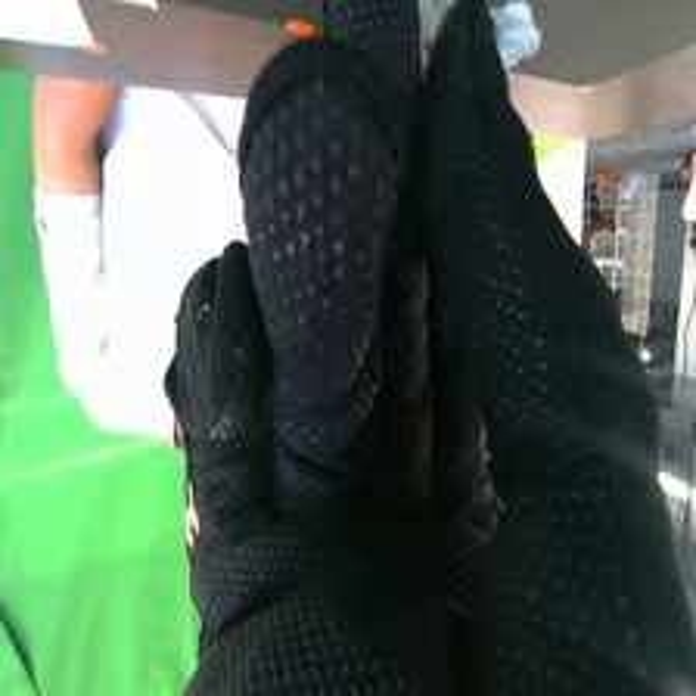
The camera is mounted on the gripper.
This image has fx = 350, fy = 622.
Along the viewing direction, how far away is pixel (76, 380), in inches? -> 23.6 inches
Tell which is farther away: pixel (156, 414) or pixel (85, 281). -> Pixel (156, 414)
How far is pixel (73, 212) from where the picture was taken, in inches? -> 20.6 inches
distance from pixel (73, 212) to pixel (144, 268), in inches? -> 4.0 inches
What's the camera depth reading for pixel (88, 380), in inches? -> 23.7 inches
